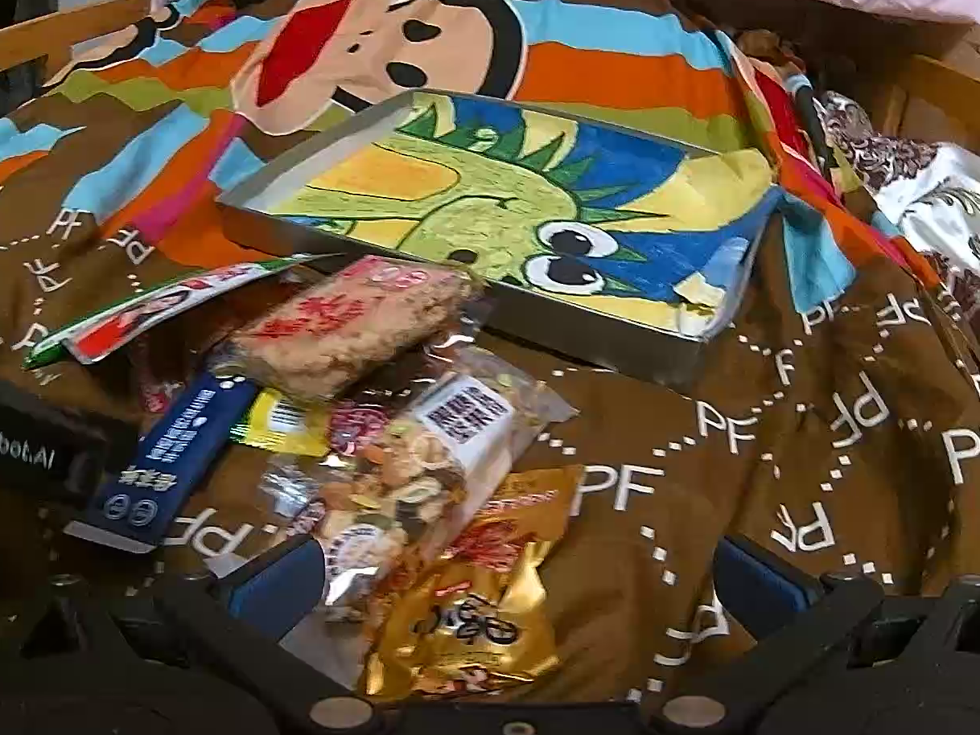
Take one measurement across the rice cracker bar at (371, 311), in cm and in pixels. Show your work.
Actual span ≈ 10.3 cm
Opposite edges: (255, 382), (451, 264)
Span in pixels = sqrt((451 - 255)^2 + (382 - 264)^2) = 229 px
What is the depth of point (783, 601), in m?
0.091
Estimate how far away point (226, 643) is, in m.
0.065
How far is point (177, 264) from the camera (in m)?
0.356
